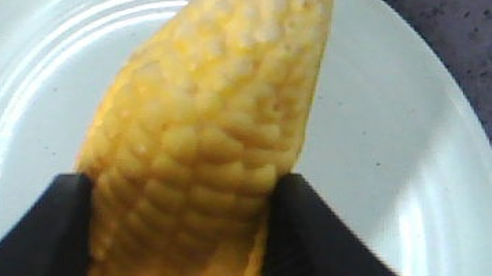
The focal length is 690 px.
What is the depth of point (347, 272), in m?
0.09
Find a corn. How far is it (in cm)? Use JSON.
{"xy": [198, 126], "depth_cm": 10.2}
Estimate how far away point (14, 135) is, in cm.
23.5
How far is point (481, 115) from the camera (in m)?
0.19
